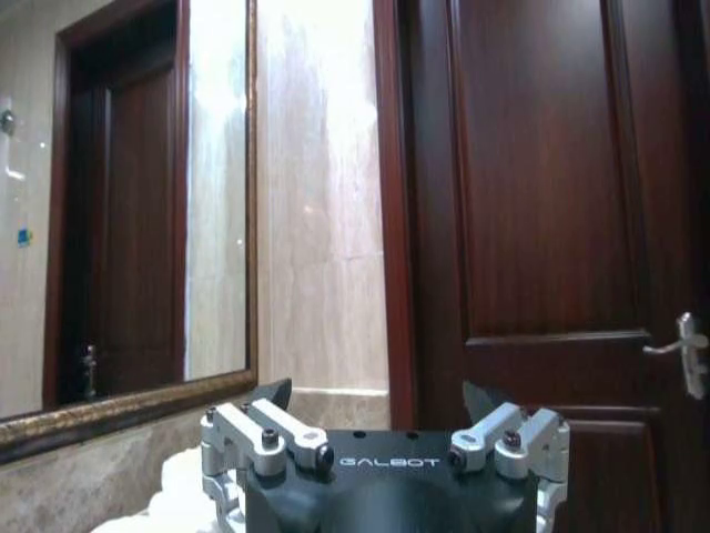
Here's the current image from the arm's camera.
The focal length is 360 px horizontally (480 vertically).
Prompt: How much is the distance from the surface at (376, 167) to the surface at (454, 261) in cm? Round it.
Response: 31 centimetres

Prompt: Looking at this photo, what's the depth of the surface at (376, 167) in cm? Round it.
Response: 106 centimetres

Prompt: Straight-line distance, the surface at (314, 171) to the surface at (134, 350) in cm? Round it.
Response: 98 centimetres

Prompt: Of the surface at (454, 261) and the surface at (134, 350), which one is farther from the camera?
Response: the surface at (134, 350)

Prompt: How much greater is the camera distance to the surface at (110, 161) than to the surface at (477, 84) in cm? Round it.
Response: 56 centimetres

